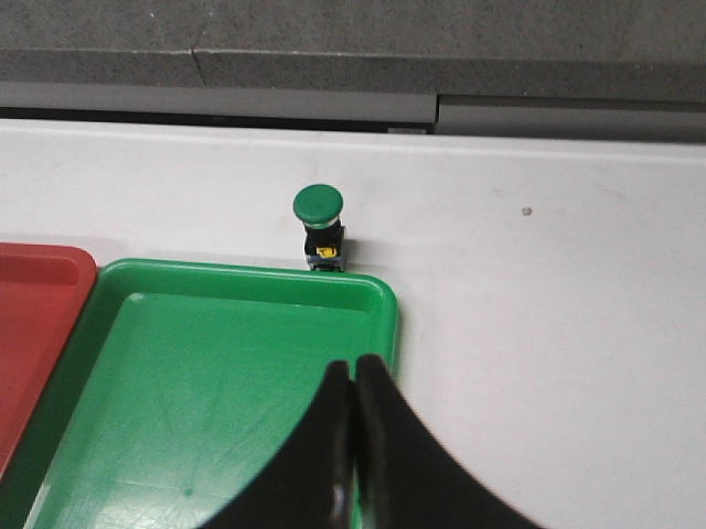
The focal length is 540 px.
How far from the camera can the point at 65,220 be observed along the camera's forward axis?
522 mm

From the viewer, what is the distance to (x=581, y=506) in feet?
1.130

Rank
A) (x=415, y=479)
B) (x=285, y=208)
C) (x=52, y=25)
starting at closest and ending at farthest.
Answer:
(x=415, y=479) → (x=285, y=208) → (x=52, y=25)

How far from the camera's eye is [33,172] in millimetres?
565

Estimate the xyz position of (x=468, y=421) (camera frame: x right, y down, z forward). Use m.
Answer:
(0.083, 0.119, 0.381)

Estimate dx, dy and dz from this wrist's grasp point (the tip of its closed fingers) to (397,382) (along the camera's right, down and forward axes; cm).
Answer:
(3.2, 6.5, 28.4)

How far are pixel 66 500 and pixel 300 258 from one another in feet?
0.793

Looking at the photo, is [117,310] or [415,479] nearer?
[415,479]

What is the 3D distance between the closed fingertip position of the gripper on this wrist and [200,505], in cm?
29.7

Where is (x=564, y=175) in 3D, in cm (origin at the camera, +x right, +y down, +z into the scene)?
(19.7, -7.0, 50.1)

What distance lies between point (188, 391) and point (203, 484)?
6.9 centimetres

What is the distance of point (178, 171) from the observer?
548mm

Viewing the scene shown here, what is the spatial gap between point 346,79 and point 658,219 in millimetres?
296

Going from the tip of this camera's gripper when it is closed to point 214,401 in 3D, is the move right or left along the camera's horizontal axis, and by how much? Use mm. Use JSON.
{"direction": "left", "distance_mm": 103}

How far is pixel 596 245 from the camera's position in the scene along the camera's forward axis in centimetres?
45.6

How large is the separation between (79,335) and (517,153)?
41.2 centimetres

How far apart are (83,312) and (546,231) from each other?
38.3 centimetres

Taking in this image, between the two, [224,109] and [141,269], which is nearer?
[141,269]

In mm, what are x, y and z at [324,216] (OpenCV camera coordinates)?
(-18, -26, 399)

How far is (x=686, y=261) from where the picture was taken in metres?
0.441

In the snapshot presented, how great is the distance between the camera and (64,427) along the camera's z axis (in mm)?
395

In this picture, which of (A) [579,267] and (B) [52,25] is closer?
(A) [579,267]

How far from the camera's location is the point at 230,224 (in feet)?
1.642

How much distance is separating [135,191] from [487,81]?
34.7cm

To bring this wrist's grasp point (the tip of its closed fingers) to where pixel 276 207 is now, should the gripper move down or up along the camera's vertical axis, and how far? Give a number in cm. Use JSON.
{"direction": "up", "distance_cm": 7.3}

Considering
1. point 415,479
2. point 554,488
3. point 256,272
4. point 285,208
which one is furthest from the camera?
point 285,208

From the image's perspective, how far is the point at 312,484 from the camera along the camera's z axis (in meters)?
0.070
